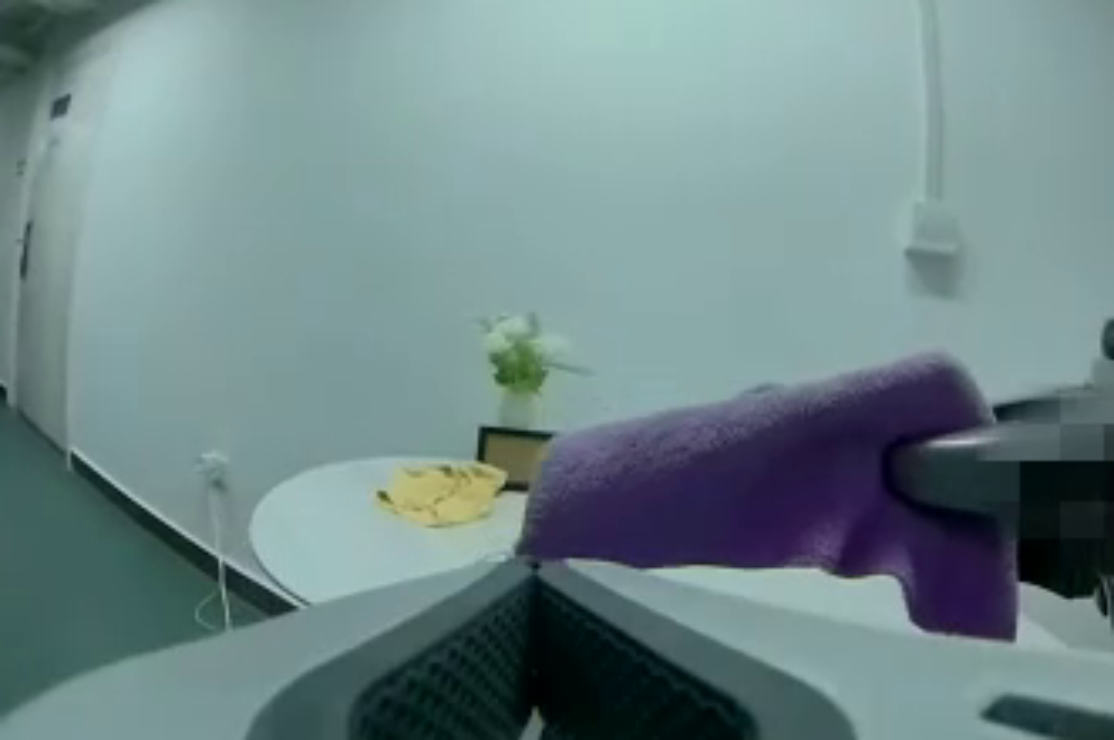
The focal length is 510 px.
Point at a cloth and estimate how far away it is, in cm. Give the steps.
Location: (442, 496)
Edge pixels: (378, 496), (496, 496)
Size in pixels = 496 - 378 = 118 px
Real size ≈ 19.4 cm
Distance from the camera = focal length * real size / size in pixels = 510 * 19.4 / 118 = 83.8 cm
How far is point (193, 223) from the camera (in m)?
1.543
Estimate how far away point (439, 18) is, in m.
1.198
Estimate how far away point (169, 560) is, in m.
1.499
